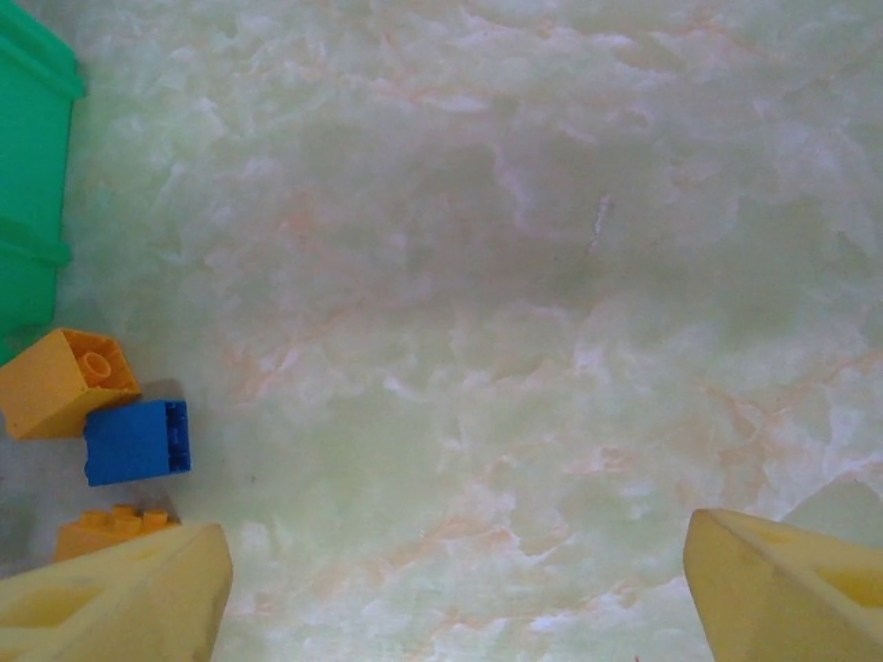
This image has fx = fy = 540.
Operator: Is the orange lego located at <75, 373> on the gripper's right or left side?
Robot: left
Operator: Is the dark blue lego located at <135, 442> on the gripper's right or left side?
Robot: left
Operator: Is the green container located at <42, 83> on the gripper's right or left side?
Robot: left
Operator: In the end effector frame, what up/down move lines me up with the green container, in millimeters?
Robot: up 74
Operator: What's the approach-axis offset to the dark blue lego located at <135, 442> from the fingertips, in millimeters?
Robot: 117
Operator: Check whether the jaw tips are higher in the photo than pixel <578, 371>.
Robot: no
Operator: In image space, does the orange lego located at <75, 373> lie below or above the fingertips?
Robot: above
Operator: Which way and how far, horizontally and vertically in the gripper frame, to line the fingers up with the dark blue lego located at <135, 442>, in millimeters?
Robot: left 133 / down 65
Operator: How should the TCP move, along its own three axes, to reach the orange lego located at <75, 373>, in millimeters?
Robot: left 154 / down 35 / forward 122
